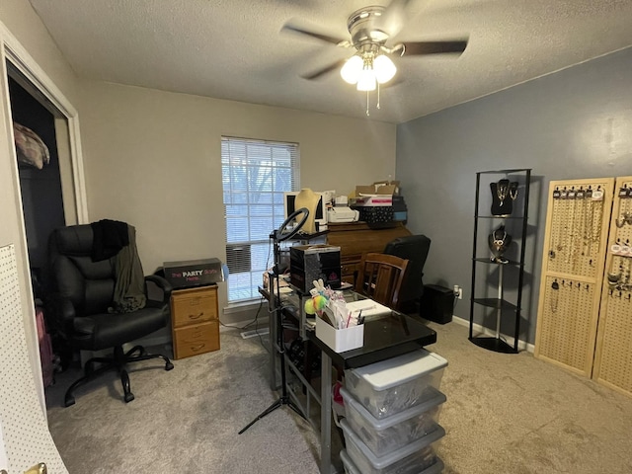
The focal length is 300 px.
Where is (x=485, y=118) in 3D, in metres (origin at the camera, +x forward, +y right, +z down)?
(2.95, 1.69, -1.18)

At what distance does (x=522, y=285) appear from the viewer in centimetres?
275

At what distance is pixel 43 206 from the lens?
240cm

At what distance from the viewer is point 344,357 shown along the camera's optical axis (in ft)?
3.77

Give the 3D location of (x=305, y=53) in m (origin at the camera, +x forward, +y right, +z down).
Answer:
(2.09, -0.07, -1.29)

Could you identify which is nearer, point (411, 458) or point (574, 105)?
point (411, 458)

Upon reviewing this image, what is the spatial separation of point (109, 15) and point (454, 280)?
3.69 m

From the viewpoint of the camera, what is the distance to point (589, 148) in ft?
7.50

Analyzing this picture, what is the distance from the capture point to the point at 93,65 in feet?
7.45

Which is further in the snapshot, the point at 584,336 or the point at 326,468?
the point at 584,336

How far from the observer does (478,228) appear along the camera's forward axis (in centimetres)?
310

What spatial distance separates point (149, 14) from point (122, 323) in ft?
6.50

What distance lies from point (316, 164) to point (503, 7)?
86.5 inches

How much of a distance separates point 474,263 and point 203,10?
299 cm

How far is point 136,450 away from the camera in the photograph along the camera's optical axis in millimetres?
1661

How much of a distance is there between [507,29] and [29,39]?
2.71 metres

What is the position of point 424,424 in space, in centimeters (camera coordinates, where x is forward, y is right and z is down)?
(130, 47, 82)

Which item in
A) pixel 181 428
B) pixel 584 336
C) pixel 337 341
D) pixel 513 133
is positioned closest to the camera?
pixel 337 341

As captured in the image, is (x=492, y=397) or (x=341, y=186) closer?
(x=492, y=397)

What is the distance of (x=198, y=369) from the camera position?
8.08ft

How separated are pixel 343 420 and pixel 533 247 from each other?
237 cm

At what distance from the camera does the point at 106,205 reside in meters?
2.66

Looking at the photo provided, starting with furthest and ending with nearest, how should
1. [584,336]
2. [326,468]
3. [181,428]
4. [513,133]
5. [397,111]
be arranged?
[397,111], [513,133], [584,336], [181,428], [326,468]
